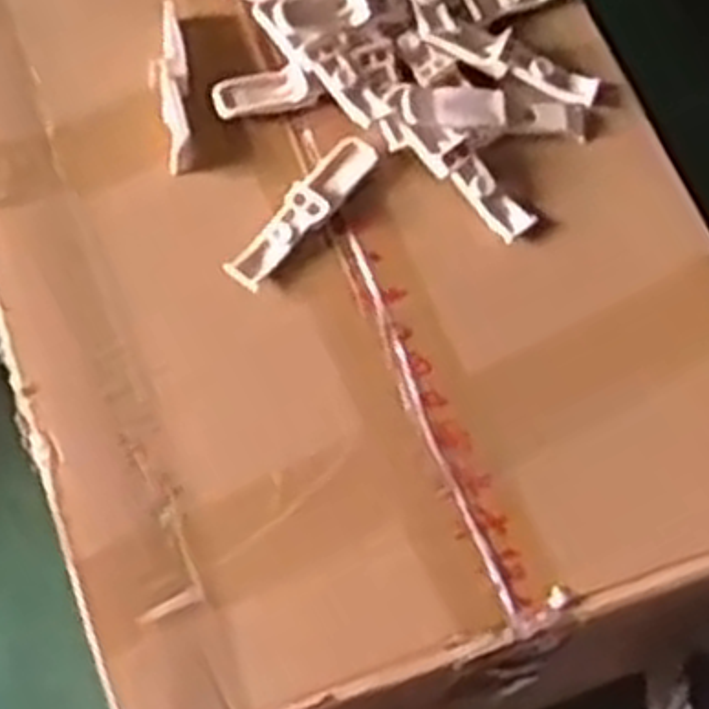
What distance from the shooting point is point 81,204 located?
27.12 inches

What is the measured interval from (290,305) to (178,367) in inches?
2.50

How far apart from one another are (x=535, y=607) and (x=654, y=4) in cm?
73.7

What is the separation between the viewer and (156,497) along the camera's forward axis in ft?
2.069

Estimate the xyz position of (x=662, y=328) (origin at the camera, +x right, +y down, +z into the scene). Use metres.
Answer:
(0.152, -0.013, 0.694)

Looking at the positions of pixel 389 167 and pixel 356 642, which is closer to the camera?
pixel 356 642

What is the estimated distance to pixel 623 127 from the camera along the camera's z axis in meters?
0.732

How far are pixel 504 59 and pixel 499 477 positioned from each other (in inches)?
8.99

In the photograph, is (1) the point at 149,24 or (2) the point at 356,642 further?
(1) the point at 149,24

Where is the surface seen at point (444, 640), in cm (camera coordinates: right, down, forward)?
(3.9, 12.4, 61.4)

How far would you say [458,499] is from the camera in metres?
0.645

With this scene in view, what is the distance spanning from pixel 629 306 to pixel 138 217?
0.819 ft

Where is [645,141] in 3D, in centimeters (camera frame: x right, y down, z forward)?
(15.3, -11.2, 73.4)

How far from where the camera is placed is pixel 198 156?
70.4cm

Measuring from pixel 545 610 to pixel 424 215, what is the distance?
20.4 cm

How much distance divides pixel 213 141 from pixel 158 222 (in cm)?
5.3

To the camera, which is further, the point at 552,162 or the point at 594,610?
the point at 552,162

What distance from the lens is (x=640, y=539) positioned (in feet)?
2.127

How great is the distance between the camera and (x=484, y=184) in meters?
0.705

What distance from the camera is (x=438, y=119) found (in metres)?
0.704

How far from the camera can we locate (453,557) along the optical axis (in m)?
0.632
